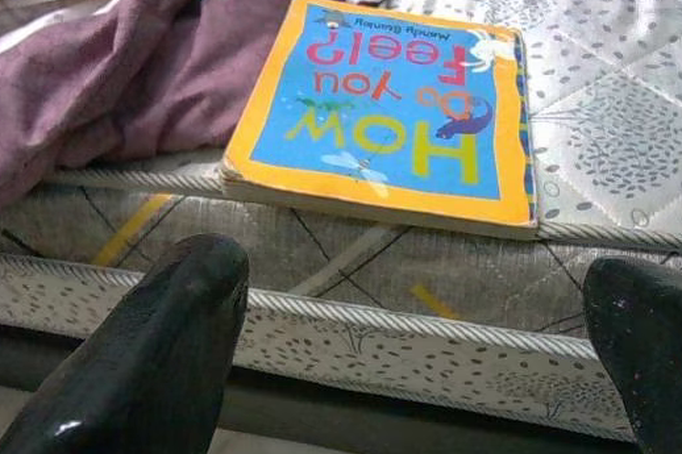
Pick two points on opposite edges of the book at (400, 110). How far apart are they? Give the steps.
Physical size ≈ 16.6 cm
Edge pixels: (256, 85), (530, 134)
Apparent size = sqrt((530 - 256)^2 + (134 - 85)^2) = 278 px
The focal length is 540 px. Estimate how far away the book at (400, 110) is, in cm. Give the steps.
Distance from the camera = focal length * physical size / apparent size = 540 * 16.6 / 278 = 32.2 cm
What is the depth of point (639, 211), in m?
0.286
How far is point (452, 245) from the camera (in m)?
0.290
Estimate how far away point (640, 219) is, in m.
0.283
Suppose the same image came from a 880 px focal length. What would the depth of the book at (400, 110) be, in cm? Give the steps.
Distance from the camera = focal length * physical size / apparent size = 880 * 16.6 / 278 = 52.5 cm
